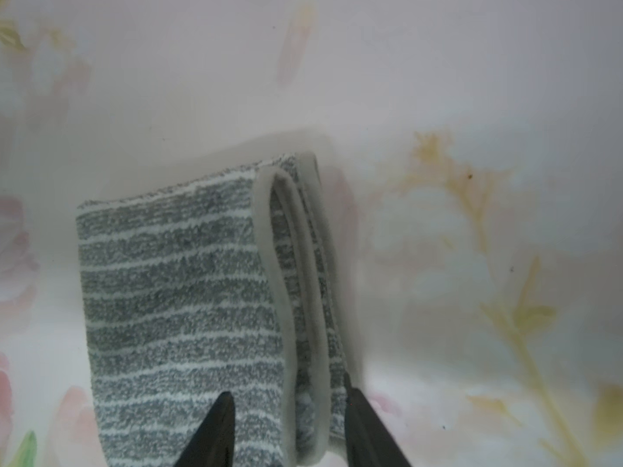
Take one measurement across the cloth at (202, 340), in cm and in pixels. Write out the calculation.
Physical size ≈ 13.5 cm
Edge pixels: (89, 353), (341, 325)
Apparent size = √((341 − 89)² + (353 − 325)²) = 254 px
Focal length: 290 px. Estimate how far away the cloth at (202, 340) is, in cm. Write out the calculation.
Distance from the camera = focal length × physical size ÷ apparent size = 290 × 13.5 ÷ 254 = 15.4 cm
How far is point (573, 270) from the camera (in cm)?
11.6
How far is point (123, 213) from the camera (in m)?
0.150
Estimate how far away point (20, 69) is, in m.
0.187
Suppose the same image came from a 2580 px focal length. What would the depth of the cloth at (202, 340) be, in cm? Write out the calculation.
Distance from the camera = focal length × physical size ÷ apparent size = 2580 × 13.5 ÷ 254 = 137.1 cm
